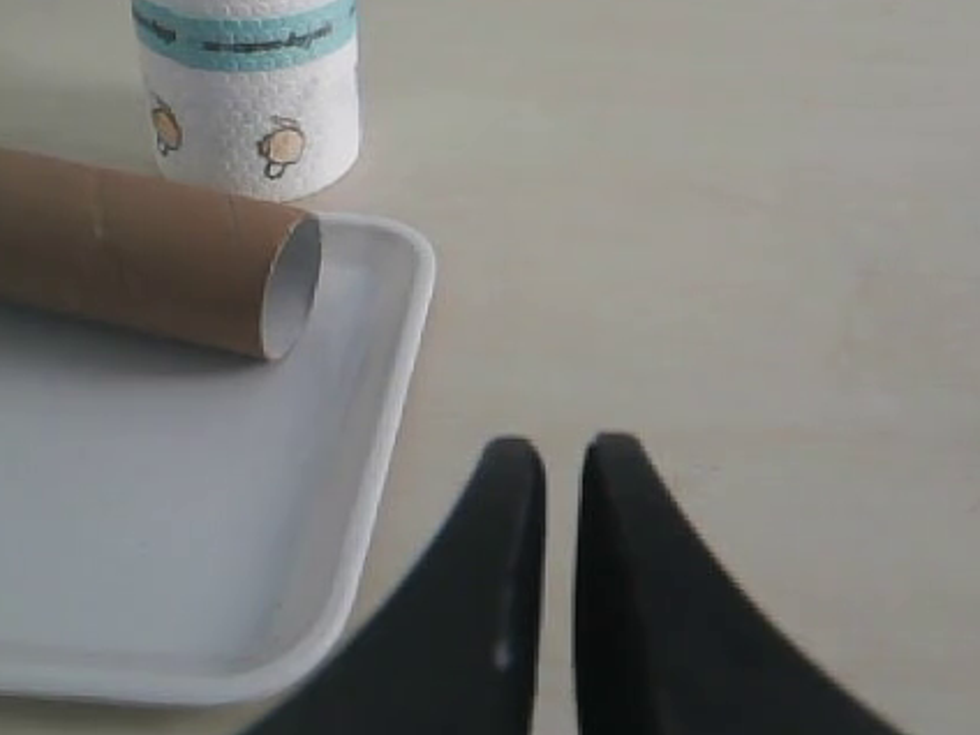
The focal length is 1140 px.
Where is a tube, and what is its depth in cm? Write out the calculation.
Position in the image: (72, 232)
Edge pixels: (53, 314), (85, 165)
Size in pixels = √((85 - 53)² + (314 - 165)²) = 152 px
Real size ≈ 4.9 cm
Depth = focal length × real size / size in pixels = 1140 × 4.9 / 152 = 36.8 cm
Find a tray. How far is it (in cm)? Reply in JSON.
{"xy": [336, 565], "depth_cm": 31.0}
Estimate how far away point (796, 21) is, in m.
0.608
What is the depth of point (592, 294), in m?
0.412
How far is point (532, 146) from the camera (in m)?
0.495
